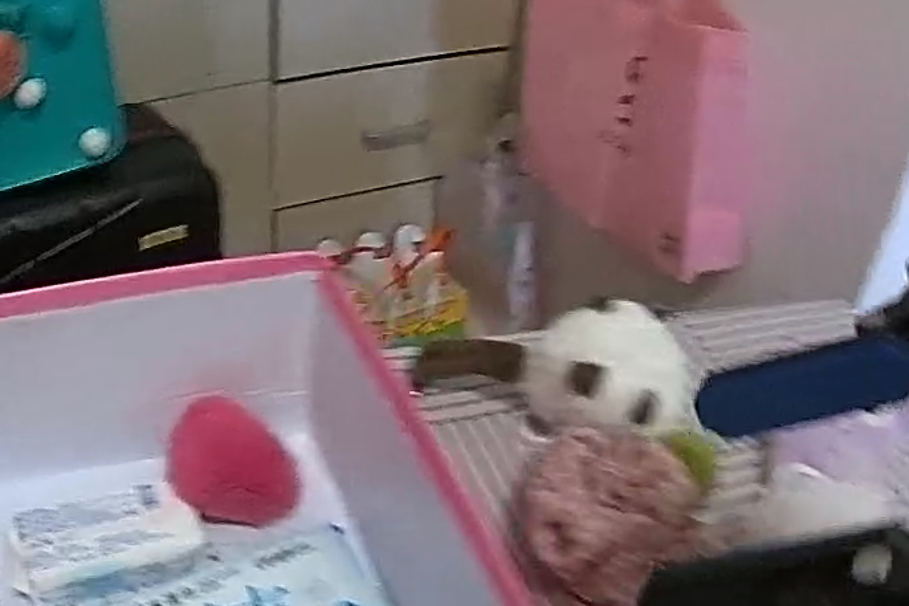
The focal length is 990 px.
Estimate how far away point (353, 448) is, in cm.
43.6
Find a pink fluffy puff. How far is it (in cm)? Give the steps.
Position in the image: (233, 458)
Edge pixels: (175, 422), (290, 514)
Span in pixels = sqrt((290 - 175)**2 + (514 - 422)**2) = 147 px
True span ~ 6.7 cm
Distance from the camera = focal length * true span / span in pixels = 990 * 6.7 / 147 = 45.1 cm
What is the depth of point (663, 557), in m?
0.419
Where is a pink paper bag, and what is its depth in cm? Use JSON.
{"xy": [635, 123], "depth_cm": 96.0}
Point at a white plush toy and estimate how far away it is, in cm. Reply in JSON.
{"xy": [614, 363], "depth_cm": 46.8}
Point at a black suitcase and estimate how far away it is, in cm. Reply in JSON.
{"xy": [57, 231], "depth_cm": 92.1}
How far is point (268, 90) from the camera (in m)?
1.177
